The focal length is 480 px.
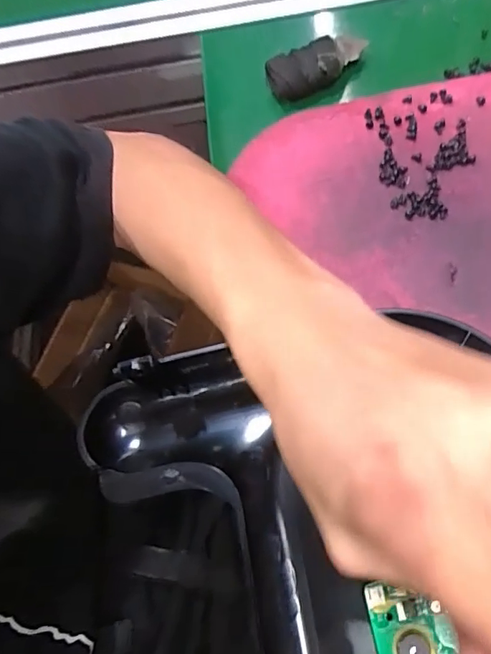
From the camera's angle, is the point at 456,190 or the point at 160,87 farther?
the point at 160,87

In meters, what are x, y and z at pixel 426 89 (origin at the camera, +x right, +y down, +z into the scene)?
(0.124, -0.156, 0.307)

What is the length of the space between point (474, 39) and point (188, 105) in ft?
0.804

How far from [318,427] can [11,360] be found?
9.48 inches

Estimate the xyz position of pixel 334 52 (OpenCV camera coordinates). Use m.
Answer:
(0.067, -0.184, 0.330)

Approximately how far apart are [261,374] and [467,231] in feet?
0.570

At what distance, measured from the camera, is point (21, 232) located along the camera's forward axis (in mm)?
271

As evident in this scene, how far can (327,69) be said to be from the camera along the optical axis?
33.2cm

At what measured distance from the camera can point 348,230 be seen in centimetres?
28.0

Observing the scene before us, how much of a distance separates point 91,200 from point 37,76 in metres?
0.207

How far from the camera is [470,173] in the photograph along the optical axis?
0.915 feet

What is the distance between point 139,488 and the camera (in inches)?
9.31

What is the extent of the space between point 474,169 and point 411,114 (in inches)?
2.28

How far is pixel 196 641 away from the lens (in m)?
0.377

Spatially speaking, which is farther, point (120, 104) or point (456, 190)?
point (120, 104)

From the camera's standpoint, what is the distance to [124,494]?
0.236 m

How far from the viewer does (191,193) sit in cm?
24.9

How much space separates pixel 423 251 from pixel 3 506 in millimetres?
306

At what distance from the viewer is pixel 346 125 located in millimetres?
313

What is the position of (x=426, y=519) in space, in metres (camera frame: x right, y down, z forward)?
(0.038, 0.040, 0.090)
